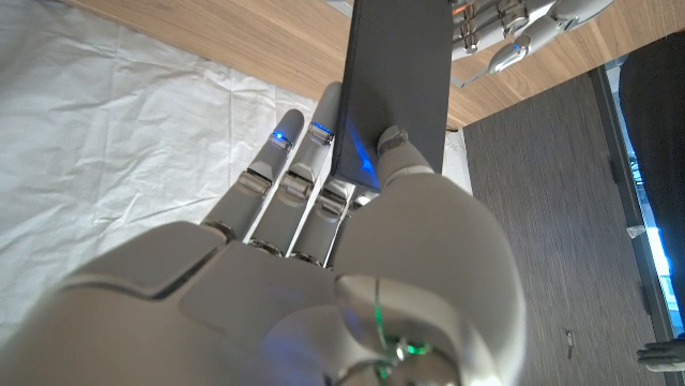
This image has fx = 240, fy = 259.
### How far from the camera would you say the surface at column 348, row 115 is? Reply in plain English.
I'd estimate 11.3 centimetres.

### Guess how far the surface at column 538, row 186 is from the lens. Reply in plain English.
Approximately 161.2 centimetres.

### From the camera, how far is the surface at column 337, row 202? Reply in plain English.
11.8 centimetres.

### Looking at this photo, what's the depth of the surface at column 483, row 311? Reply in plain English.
Approximately 4.4 centimetres.

